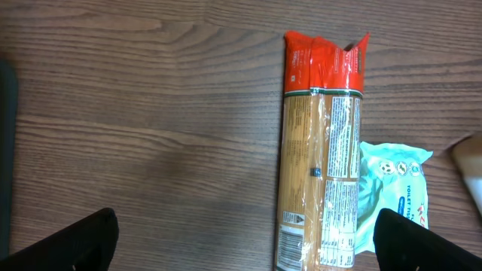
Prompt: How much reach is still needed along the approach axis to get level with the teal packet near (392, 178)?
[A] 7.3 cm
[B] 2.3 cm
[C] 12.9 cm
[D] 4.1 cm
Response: [C]

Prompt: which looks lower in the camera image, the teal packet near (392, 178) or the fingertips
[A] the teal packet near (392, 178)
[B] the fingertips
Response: [B]

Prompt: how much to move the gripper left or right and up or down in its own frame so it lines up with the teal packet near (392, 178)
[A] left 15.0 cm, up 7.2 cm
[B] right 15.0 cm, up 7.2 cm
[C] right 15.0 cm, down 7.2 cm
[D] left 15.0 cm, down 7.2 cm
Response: [C]

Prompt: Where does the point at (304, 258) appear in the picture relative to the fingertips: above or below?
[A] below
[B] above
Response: [A]

